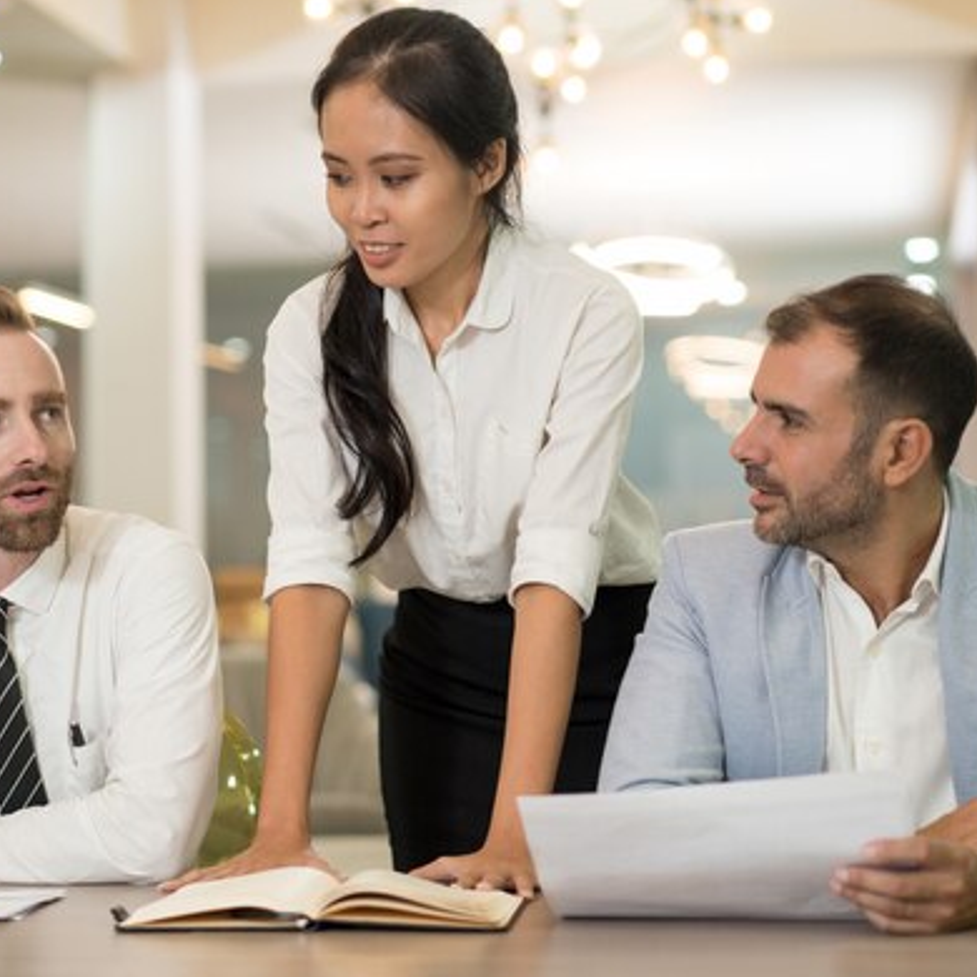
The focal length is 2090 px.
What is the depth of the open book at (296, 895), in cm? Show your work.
Edge pixels: (117, 908), (520, 908)
Real span ~ 34.4 cm
Apparent span = 520 - 117 = 403 px
Distance from the camera = focal length * real span / apparent span = 2090 * 34.4 / 403 = 178.4 cm
